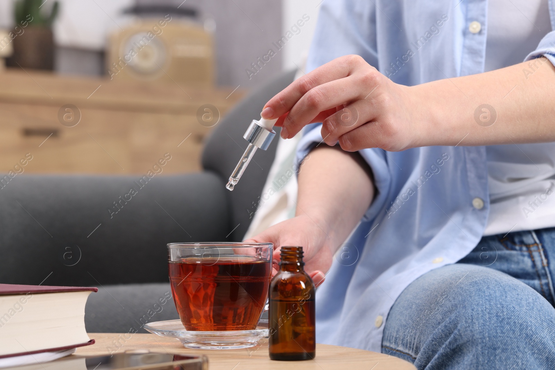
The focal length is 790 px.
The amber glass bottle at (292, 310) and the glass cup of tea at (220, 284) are 0.077 m apart.
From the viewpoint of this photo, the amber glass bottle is 0.674 m away.
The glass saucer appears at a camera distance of 0.707 m.
